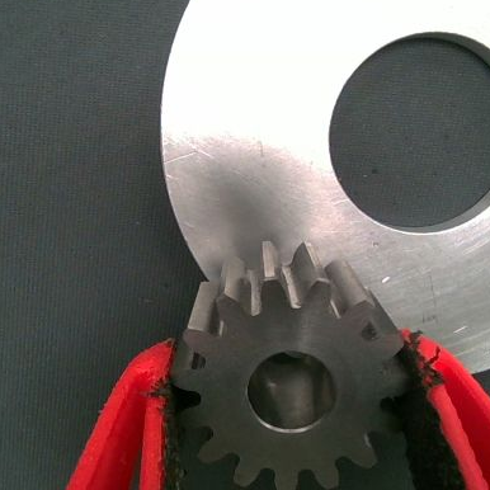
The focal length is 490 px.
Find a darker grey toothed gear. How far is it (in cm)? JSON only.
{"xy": [317, 353], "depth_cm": 8.2}
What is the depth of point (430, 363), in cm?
8.1
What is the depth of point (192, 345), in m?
0.083
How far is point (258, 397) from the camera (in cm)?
8.9
